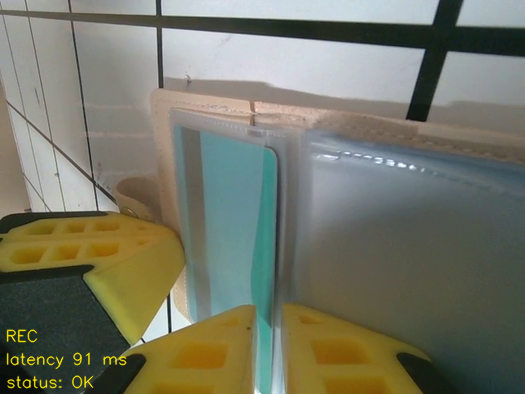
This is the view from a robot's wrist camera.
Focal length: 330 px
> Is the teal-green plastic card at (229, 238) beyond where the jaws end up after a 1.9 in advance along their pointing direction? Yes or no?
No.
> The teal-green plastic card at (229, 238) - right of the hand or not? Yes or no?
No.
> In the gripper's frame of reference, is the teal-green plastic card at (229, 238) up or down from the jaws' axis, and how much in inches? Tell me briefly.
0.6 in up relative to the gripper axis.
